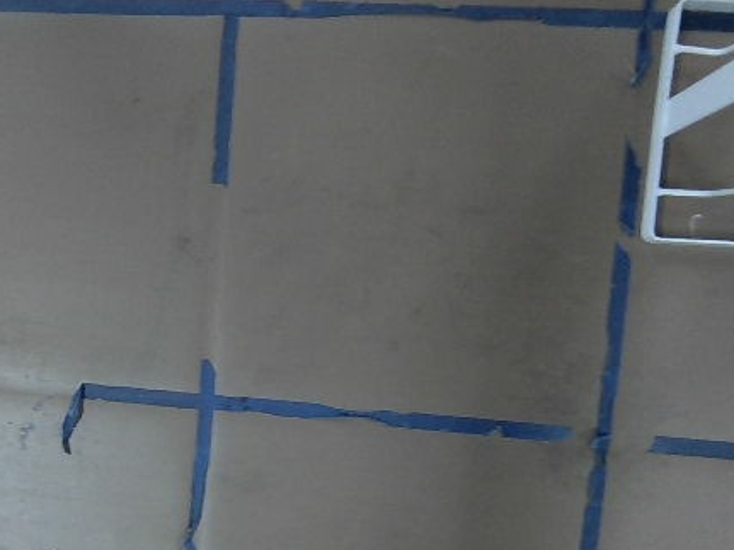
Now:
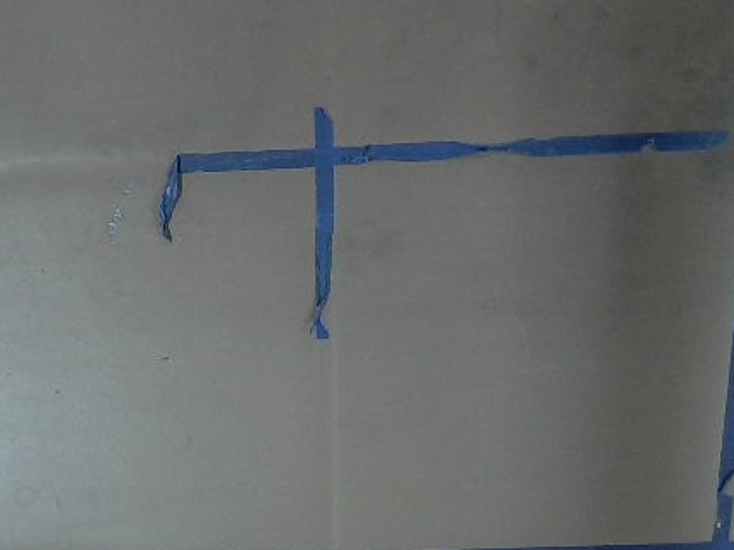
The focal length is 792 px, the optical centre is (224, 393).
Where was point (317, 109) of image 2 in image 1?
[204, 361]
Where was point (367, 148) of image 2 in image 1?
[243, 400]
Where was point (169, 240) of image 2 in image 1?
[68, 453]
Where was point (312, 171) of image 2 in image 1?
[195, 412]
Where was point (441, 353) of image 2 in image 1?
out of view
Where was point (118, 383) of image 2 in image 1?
out of view
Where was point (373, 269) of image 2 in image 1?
[241, 503]
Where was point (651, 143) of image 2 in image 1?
[498, 430]
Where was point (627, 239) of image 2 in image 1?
[472, 510]
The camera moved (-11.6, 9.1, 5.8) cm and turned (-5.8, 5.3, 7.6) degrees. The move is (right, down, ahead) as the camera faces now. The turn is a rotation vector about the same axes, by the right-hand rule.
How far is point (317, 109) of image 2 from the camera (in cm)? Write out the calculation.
Match in image 1: (204, 361)
Lens distortion: small
Corrected for the turn = (204, 361) rotated by (5.8, -5.3, -7.6) degrees = (120, 288)
Disparity in x = 120 - 317 = -197 px
Pixels from centre = 120 - 224 = -104 px
Depth = (focal length · move right - pixels from centre · move ahead) / disparity = (792 · (-11.6) - (-104) · 5.8) / (-197) = (-9187.2 - (-603.2)) / (-197) = -8584 / (-197) = 43.6 cm
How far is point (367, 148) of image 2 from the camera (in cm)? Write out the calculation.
Match in image 1: (243, 400)
Lens distortion: small
Corrected for the turn = (243, 400) rotated by (5.8, -5.3, -7.6) degrees = (165, 322)
Disparity in x = 165 - 367 = -202 px
Pixels from centre = 165 - 224 = -59 px
Depth = (focal length · move right - pixels from centre · move ahead) / disparity = (792 · (-11.6) - (-59) · 5.8) / (-202) = (-9187.2 - (-342.2)) / (-202) = -8845 / (-202) = 43.8 cm
